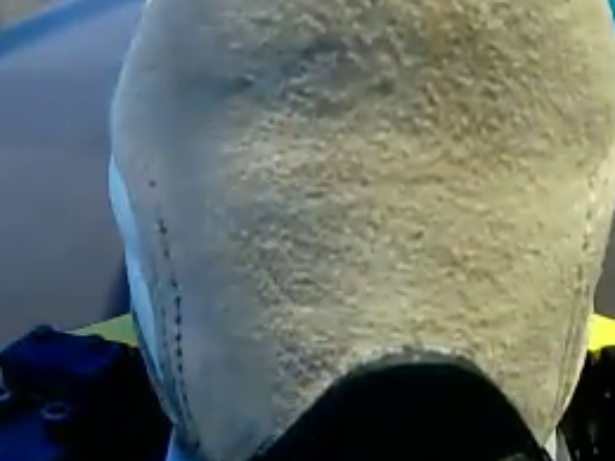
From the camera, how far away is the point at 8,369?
0.080 meters

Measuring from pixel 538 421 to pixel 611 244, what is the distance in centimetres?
12.2

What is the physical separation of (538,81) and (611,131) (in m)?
0.017

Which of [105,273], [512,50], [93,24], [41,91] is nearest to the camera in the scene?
[512,50]

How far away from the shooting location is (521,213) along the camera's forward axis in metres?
0.060

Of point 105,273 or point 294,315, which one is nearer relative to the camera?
point 294,315

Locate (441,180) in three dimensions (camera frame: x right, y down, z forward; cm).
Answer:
(1.6, -0.6, 5.7)

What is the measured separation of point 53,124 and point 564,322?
0.287 m

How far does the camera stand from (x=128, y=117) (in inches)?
2.60

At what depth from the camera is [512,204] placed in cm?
5.9

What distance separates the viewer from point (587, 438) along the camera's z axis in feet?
0.248

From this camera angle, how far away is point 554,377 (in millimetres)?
69

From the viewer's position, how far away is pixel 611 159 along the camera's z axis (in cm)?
6.3

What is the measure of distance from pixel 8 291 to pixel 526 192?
17.4cm

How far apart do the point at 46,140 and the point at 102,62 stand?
128 millimetres

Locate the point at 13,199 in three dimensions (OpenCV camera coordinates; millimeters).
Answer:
(-140, -7, 207)

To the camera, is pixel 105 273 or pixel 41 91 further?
pixel 41 91

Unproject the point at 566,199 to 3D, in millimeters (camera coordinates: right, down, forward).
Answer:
(35, -3, 61)

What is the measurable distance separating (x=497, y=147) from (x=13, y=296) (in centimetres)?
16.9

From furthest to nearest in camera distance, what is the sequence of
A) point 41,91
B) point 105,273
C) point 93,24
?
point 93,24
point 41,91
point 105,273

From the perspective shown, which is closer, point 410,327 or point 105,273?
point 410,327

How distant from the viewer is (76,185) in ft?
0.701

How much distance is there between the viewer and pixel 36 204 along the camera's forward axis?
0.666 ft
